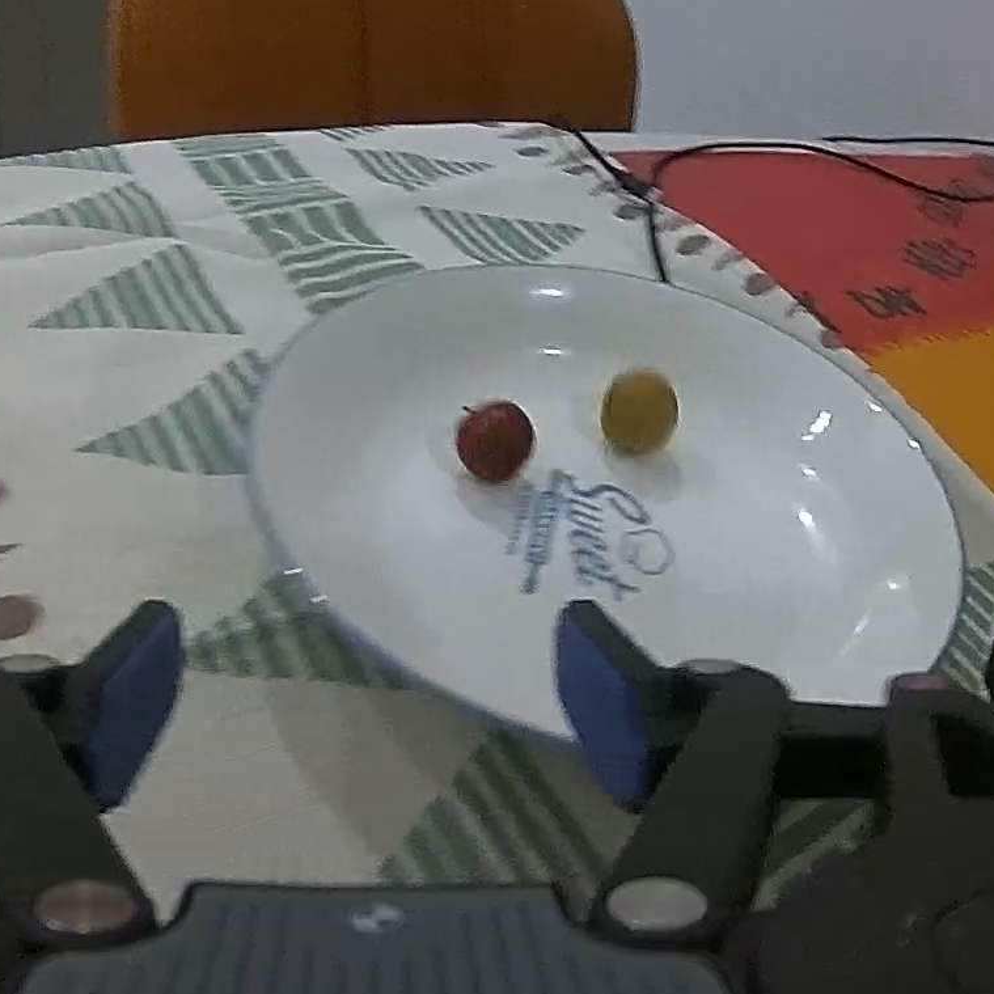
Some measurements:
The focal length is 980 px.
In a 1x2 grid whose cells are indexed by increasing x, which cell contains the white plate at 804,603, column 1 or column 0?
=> column 1
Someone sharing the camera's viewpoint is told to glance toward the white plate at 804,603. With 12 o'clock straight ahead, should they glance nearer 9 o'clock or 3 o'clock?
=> 3 o'clock
